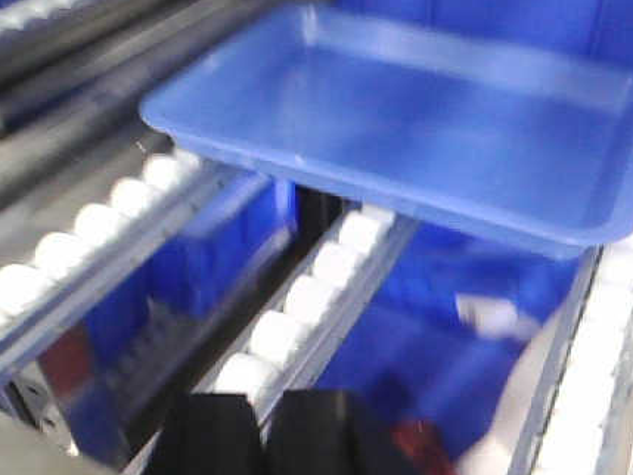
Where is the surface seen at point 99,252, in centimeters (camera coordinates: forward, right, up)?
(43.7, -13.2, -0.9)

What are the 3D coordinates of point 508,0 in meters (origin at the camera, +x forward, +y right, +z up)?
(0.581, 0.147, 0.183)

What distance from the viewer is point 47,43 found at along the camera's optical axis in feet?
1.915

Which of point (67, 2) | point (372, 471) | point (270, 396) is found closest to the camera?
point (372, 471)

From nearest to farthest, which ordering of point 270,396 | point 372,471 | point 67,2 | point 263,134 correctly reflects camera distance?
point 372,471, point 270,396, point 263,134, point 67,2

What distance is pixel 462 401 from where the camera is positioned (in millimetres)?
949

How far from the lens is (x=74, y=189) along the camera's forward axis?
493 millimetres

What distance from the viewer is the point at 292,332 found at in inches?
15.19

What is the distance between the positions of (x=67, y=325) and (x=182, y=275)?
0.600 metres

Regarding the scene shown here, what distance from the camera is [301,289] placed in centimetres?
41.2

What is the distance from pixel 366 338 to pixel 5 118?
1.939 ft

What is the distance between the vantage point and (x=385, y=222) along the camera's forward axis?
1.536 ft

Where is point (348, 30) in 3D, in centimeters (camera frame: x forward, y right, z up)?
(62.5, 2.7, 17.6)

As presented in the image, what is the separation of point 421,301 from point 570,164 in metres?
0.440

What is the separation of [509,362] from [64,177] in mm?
609

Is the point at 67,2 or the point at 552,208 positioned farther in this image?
the point at 67,2

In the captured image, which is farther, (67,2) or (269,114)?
(67,2)

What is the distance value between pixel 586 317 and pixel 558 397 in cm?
6.7

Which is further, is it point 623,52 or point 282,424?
point 623,52

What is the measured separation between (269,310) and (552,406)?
0.156m

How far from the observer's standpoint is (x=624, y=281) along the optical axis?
440 mm

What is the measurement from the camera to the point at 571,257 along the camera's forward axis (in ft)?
1.459

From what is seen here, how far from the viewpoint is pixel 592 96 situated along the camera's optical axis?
551 mm
